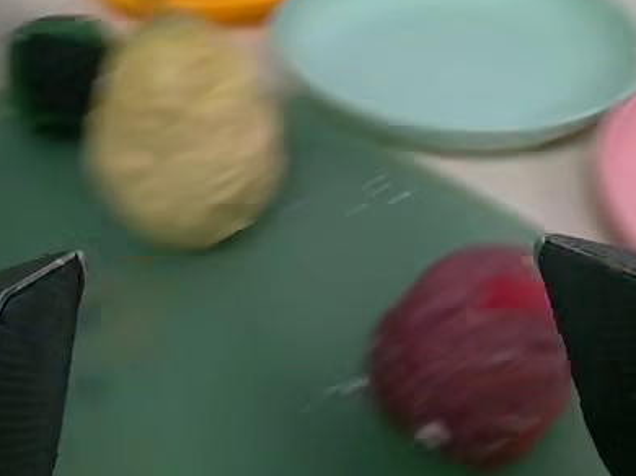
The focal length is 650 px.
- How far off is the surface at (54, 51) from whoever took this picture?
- The camera is 26.2 cm from the surface at (54, 51).
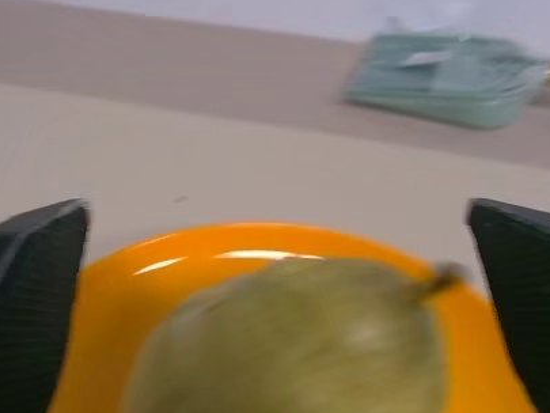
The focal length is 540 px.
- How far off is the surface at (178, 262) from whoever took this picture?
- The camera is 20.7 cm from the surface at (178, 262).
